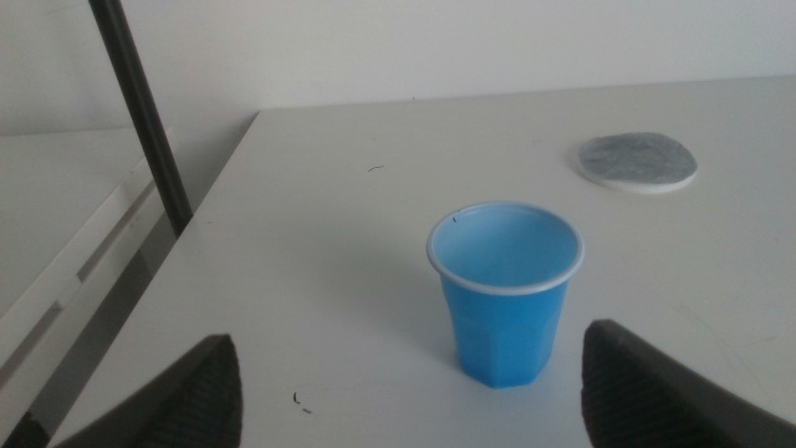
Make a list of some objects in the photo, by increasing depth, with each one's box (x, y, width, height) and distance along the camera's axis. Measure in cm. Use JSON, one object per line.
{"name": "blue cup", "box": [427, 202, 156, 186], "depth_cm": 30.7}
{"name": "gray round lid", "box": [578, 132, 120, 61], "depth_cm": 45.5}

